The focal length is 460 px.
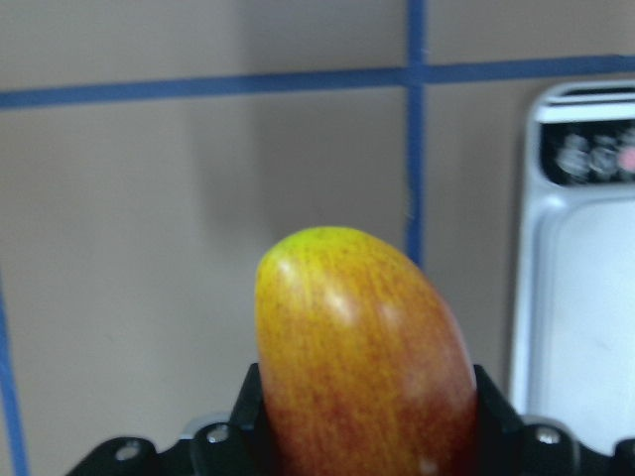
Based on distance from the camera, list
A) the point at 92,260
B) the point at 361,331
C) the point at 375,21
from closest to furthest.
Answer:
the point at 361,331 < the point at 375,21 < the point at 92,260

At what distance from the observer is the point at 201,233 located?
26.5 centimetres

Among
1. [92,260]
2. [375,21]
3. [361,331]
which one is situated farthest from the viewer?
[92,260]

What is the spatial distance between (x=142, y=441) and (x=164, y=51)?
8.18 inches

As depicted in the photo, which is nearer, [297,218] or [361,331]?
[361,331]

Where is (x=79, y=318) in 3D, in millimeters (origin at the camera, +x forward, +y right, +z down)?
(273, -145, 48)

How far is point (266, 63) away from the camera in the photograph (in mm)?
248

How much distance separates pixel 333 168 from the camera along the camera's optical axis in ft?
0.851

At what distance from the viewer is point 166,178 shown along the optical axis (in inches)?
10.18

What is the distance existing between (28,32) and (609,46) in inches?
12.17

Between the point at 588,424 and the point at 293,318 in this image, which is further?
the point at 588,424

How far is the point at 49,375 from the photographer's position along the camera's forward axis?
0.279 m

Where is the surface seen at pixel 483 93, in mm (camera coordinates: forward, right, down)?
(253, 86, -78)

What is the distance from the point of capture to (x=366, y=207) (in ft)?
0.866

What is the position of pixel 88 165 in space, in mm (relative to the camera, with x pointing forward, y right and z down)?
(256, -131, -40)

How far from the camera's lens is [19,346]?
0.904 feet

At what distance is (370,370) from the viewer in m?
0.114

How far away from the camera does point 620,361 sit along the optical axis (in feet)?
0.862

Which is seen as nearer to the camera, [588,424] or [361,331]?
[361,331]

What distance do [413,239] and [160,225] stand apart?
14.5 centimetres

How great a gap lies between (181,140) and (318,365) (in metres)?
0.180

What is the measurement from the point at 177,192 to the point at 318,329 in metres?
0.170

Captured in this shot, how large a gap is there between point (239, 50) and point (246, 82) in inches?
0.67
